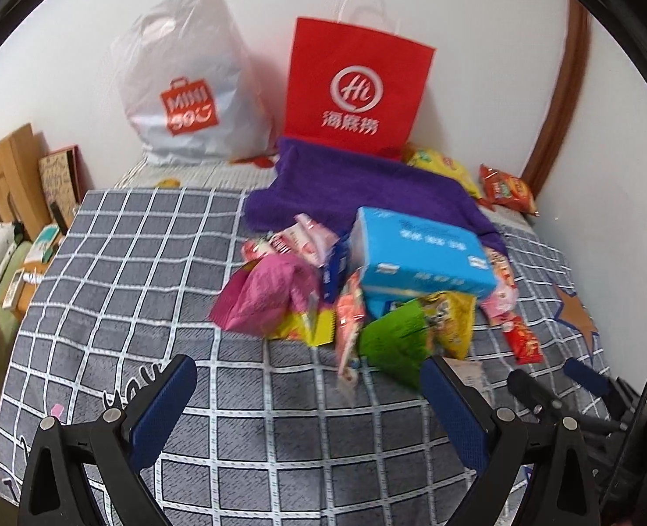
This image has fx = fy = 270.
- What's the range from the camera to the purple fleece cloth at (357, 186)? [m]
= 0.427
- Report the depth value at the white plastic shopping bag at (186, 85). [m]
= 0.308
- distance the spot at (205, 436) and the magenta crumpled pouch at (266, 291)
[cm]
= 11.7
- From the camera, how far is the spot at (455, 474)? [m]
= 0.153
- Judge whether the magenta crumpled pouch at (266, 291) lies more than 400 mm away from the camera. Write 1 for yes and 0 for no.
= 0
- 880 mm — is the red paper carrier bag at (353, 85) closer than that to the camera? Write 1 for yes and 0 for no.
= 1
